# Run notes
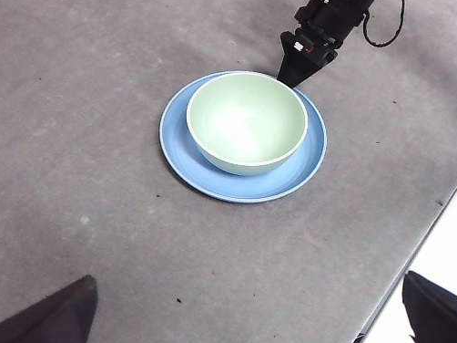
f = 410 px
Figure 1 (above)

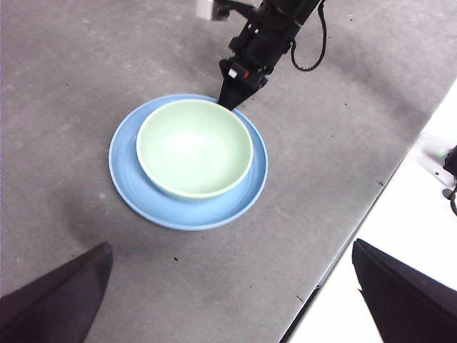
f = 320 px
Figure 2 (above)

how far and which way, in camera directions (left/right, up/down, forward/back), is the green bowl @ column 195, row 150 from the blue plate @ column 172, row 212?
2.5 cm right, 8.3 cm up, 4.6 cm forward
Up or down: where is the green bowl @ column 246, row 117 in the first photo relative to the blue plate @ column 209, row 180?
up
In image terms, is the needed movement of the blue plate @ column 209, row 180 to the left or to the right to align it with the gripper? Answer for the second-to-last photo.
right
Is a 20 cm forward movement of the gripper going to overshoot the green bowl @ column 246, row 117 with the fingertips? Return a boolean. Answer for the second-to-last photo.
false
